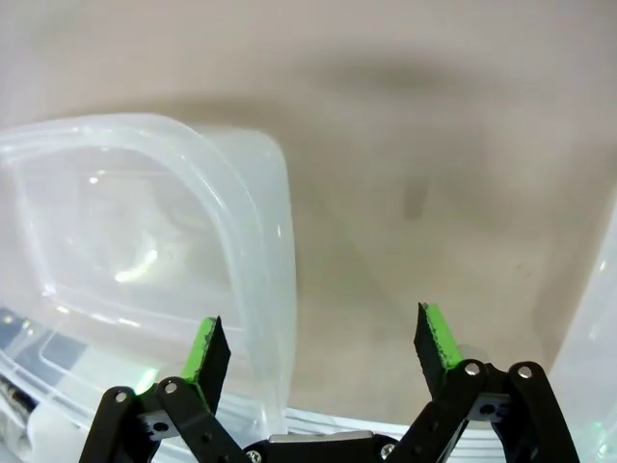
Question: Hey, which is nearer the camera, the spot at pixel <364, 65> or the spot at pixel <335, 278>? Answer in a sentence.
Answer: I'd say the spot at pixel <364, 65>.

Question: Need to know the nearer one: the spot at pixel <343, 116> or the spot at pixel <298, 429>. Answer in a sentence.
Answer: The spot at pixel <343, 116> sits closer.

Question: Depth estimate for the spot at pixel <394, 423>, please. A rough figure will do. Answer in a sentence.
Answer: It's 257mm away.

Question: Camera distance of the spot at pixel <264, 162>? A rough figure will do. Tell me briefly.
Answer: 181mm, roughly.

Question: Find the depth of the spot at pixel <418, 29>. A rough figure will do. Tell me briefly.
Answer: Looks like 138mm.

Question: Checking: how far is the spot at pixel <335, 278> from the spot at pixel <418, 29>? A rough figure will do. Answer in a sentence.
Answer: My estimate is 144mm.

